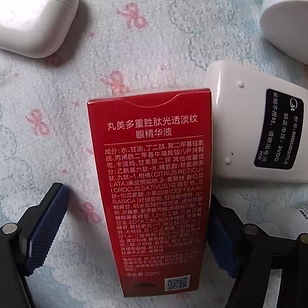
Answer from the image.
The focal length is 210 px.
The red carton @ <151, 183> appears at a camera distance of 3.6in.
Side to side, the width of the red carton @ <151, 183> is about 2.0in.
